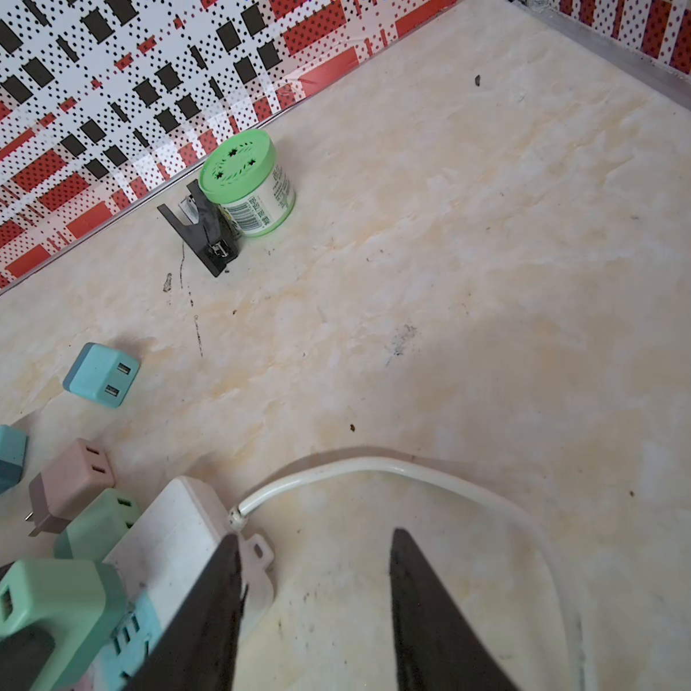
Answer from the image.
(1) Is the power strip at (158, 559) left or right of the gripper, and by how much?
Solution: left 7.6 centimetres
(2) Across and up/down, how far is the teal adapter at (66, 596) from where the TCP is pointing?
Solution: left 9.4 centimetres, then down 6.5 centimetres
(3) Please report the left/right offset of the blue socket block at (101, 375) from the gripper.
Solution: left 15.8 centimetres
(4) For this image, determine the depth of the teal adapter at (66, 596).
Solution: 15.1 centimetres
(5) After a 40 centimetres push forward along its pointing axis, is the end effector still shy of the blue socket block at (101, 375)? True or false?
Solution: false
(6) Robot, how far forward along the approach axis is the power strip at (158, 559) from your fingertips?
Solution: 6.8 centimetres
(7) In the wrist-mounted camera's frame, is an up or a down shift needed to point at the power strip at (158, 559)?
Solution: down
